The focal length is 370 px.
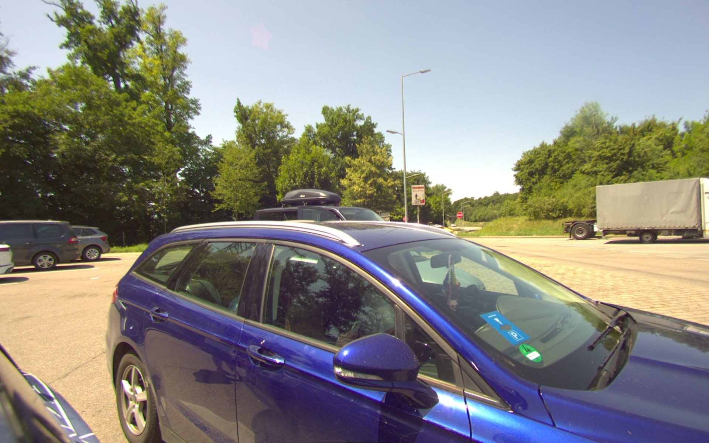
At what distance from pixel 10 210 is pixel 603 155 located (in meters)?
48.2

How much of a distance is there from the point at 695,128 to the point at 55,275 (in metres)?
50.9

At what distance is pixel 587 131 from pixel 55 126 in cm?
5081

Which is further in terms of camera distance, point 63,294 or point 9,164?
point 9,164

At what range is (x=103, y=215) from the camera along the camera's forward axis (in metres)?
27.0

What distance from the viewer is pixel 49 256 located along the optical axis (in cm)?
1268

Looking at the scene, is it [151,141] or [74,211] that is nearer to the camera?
[74,211]

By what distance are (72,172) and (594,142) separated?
1995 inches

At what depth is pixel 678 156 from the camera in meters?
38.7

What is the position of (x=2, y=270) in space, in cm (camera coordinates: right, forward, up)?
(-932, 989, -130)

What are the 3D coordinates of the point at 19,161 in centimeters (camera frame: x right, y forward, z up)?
(-1959, 2191, 340)

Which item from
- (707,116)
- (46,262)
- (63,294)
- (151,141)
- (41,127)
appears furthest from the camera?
(707,116)

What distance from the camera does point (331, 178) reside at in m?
35.7

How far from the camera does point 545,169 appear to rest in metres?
46.1

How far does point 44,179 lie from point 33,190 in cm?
322

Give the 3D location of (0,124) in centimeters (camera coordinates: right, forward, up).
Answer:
(-2003, 2120, 538)

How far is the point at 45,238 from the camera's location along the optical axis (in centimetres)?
1269

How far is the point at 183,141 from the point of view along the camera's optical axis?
121 ft

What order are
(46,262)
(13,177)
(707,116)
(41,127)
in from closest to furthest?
(46,262), (13,177), (41,127), (707,116)

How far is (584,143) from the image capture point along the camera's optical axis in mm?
43767

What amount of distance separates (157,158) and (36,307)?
23.9 metres

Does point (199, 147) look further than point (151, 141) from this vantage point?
Yes

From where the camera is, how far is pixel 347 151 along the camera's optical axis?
7169 cm
